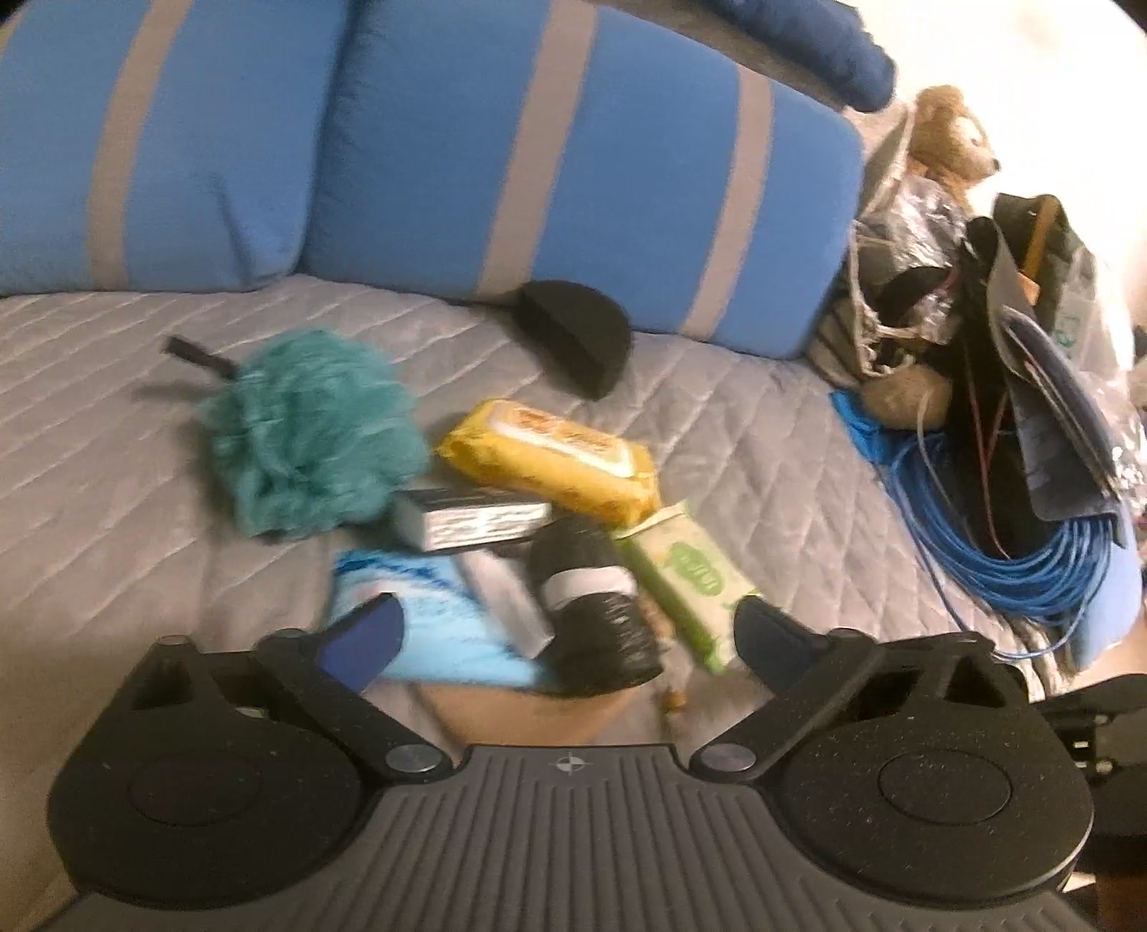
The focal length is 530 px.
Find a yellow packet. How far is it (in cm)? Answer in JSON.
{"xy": [507, 444], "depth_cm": 31.3}
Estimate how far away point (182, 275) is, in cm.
36.5
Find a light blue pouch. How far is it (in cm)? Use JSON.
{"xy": [451, 642], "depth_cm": 23.7}
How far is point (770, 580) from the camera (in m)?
0.352
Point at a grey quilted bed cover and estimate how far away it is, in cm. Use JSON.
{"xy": [117, 538], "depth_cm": 21.6}
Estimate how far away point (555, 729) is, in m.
0.229
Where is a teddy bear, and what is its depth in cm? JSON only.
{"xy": [950, 150], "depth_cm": 62.0}
